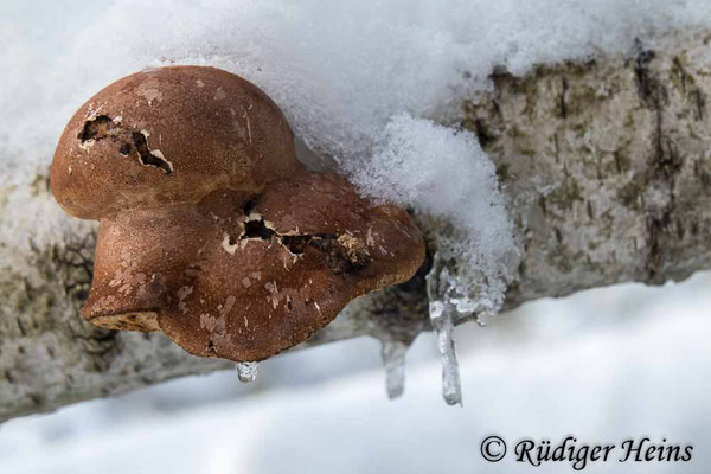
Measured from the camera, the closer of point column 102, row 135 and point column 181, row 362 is point column 102, row 135.
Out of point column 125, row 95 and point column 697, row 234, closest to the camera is point column 125, row 95.
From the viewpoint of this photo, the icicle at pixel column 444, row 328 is 12.7 inches away.
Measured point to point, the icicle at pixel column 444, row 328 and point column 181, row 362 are 3.4 inches apart.
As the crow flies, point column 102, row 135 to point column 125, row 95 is 0.5 inches.
